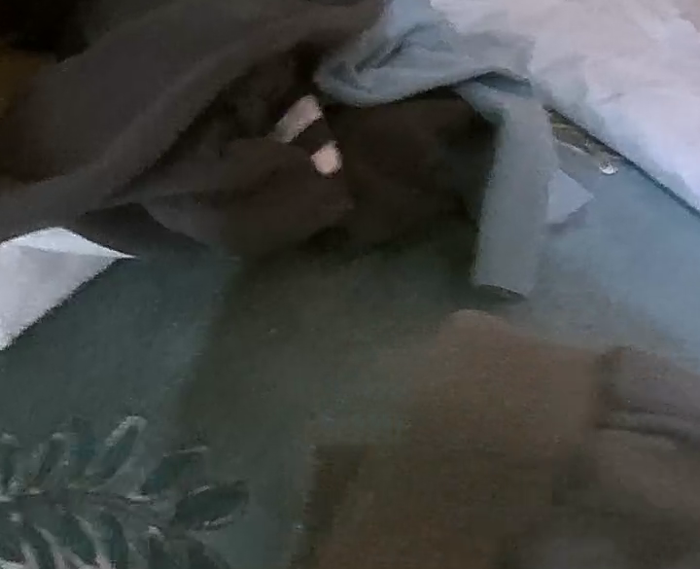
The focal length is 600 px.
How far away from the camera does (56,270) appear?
19.1cm

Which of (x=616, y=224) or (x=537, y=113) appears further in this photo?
(x=616, y=224)

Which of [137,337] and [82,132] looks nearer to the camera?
[82,132]

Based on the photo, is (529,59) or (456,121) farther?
(529,59)

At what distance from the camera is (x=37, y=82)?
118 mm

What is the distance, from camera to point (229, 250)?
8.02 inches

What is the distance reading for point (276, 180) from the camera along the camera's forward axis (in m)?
0.185

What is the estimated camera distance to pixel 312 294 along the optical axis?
0.239 meters

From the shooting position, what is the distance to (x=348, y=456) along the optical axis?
0.189 metres

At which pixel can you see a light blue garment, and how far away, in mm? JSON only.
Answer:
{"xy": [410, 56], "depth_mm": 248}

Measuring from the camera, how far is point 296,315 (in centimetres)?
22.9

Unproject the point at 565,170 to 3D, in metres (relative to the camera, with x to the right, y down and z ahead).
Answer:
(0.139, -0.082, 0.382)

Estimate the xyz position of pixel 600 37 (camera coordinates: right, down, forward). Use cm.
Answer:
(19.1, -22.2, 44.6)

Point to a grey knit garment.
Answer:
(570, 533)

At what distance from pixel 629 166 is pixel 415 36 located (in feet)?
0.804

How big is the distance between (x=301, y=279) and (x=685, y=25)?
0.617 m

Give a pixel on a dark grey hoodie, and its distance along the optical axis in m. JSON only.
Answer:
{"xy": [66, 95], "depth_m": 0.119}

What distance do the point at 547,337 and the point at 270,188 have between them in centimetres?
14.4

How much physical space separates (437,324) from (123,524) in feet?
0.475

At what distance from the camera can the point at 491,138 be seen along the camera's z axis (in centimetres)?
25.1
